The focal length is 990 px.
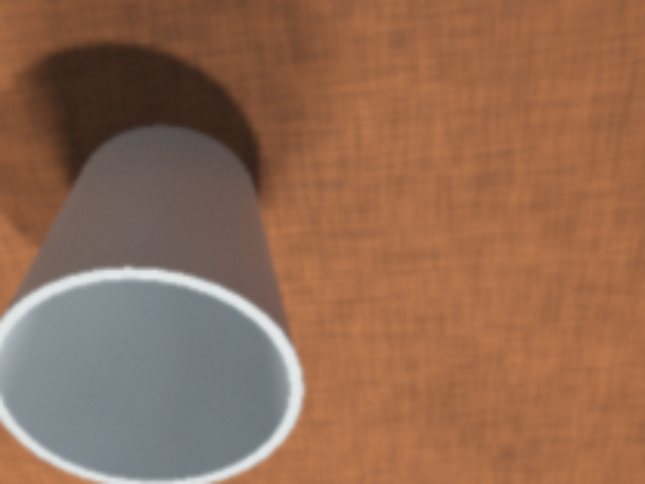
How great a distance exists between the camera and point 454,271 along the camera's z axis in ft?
1.226

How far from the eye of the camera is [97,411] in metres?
0.314

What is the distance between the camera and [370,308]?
1.258 feet

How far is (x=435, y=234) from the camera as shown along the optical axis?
0.362 m

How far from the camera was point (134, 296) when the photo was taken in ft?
1.149

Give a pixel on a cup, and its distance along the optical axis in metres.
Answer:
(150,342), 0.339 metres

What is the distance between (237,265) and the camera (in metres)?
0.271
